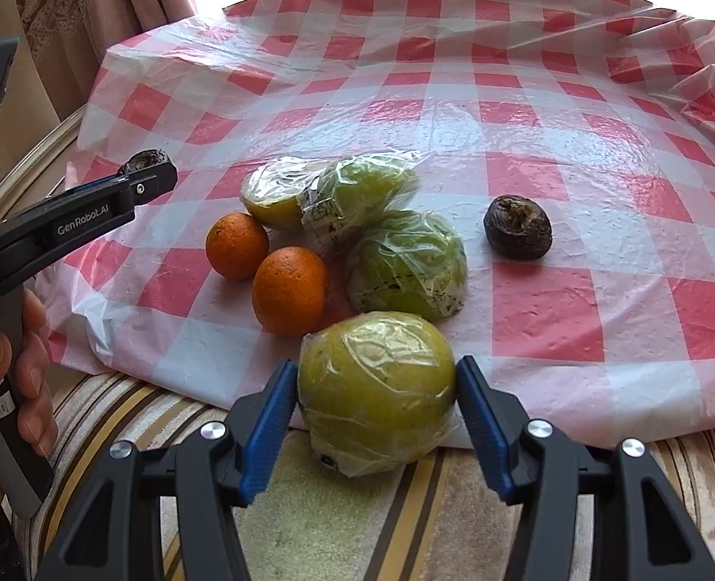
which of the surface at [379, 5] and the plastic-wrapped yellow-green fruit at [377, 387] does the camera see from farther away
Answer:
surface at [379, 5]
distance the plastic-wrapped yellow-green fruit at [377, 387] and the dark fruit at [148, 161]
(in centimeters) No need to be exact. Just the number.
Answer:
20
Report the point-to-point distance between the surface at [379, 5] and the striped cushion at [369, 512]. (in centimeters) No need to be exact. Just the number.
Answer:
64
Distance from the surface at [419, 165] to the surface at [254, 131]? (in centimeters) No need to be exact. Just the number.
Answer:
21
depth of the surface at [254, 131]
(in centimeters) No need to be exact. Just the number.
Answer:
34
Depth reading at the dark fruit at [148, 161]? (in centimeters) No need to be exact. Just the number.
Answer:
18
